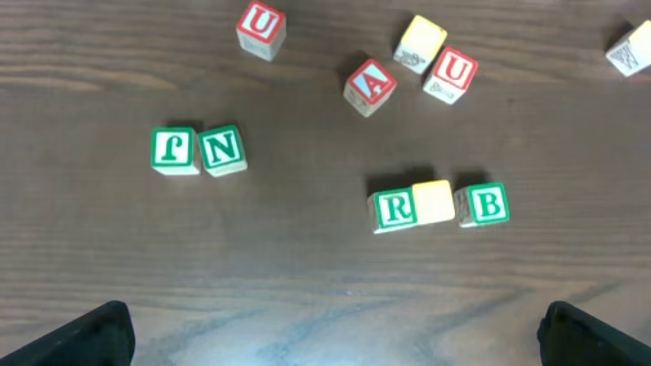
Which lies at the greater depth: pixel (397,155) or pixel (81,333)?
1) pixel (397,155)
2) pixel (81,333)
1

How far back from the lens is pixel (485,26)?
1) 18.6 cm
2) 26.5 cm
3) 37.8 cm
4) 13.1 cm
3

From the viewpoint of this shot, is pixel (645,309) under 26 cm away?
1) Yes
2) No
2

